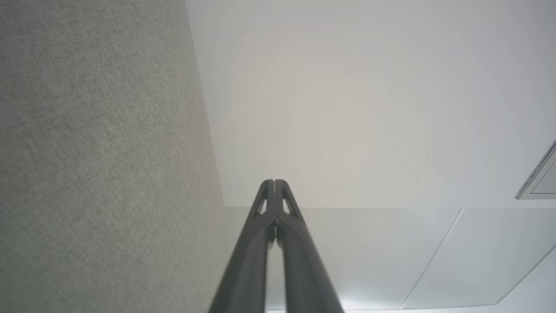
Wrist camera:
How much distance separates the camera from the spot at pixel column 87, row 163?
It's roughly 13.8cm from the lens.
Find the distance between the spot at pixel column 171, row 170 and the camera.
24.2cm, roughly.
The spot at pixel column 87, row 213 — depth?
That's 13.8cm.
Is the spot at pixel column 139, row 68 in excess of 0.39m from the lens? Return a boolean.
False
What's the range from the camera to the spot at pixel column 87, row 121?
Close to 13.8cm.
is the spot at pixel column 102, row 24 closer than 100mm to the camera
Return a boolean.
False
